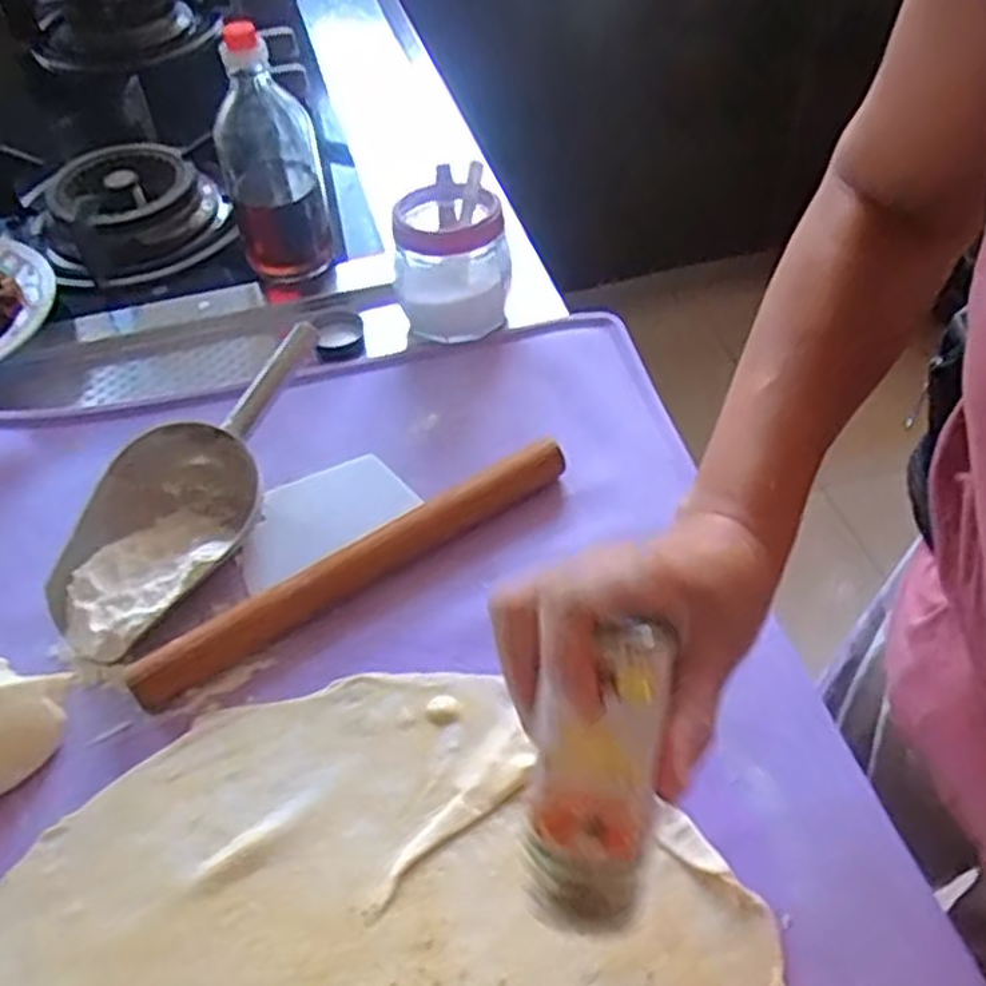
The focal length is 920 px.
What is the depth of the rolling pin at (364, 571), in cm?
54.4
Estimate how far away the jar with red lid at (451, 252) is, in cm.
68.8
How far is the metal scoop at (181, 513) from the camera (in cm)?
57.2
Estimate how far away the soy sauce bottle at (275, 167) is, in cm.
69.6
